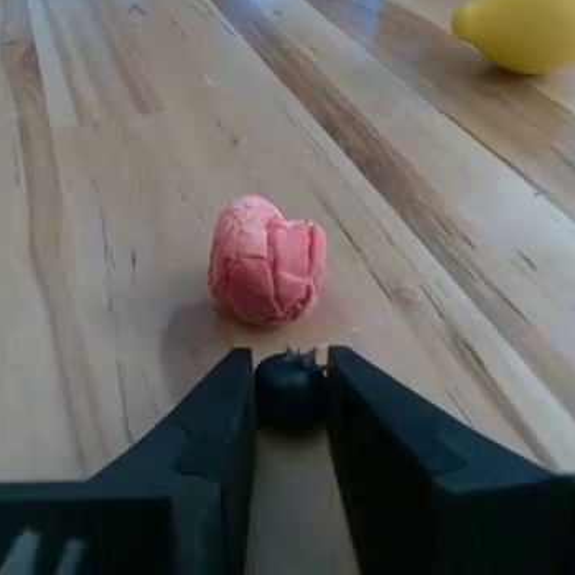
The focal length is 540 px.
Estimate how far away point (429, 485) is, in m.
0.059
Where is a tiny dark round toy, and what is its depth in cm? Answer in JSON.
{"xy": [290, 374], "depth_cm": 10.4}
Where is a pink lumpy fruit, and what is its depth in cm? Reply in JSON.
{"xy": [269, 247], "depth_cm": 11.4}
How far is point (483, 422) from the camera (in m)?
0.109
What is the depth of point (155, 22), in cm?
25.9
